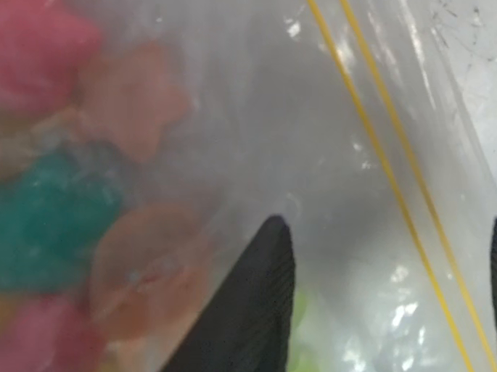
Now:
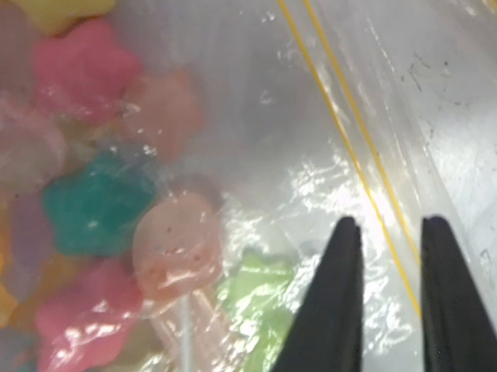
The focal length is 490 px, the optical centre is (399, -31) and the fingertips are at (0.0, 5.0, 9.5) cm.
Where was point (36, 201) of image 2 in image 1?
out of view
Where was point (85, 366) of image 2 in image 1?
out of view
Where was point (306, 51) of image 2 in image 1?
[316, 11]
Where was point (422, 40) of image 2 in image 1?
out of view
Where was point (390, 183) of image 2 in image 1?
[423, 175]
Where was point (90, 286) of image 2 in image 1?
[33, 336]
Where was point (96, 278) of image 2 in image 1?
[41, 324]
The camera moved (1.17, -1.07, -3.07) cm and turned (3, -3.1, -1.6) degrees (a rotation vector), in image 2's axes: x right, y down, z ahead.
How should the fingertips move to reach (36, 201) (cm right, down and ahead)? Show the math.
Match in image 1: out of view, so can't triangulate
Depth: about 12.0 cm
Right of the camera: about -8.9 cm
Down from the camera: about 5.4 cm
Offset = (right, down, depth) - fingertips = (-8.9, 5.4, 12.0) - (0.0, 5.0, 9.5) = (-8.9, 0.4, 2.5) cm
Would the fingertips close on that exact spot? no
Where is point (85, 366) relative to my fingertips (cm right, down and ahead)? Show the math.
Match in image 1: out of view, so can't triangulate
Depth: about 12.2 cm
Right of the camera: about -7.8 cm
Down from the camera: about 9.3 cm
Offset = (right, down, depth) - fingertips = (-7.8, 9.3, 12.2) - (0.0, 5.0, 9.5) = (-7.8, 4.3, 2.7) cm
Would the fingertips close on that exact spot? no
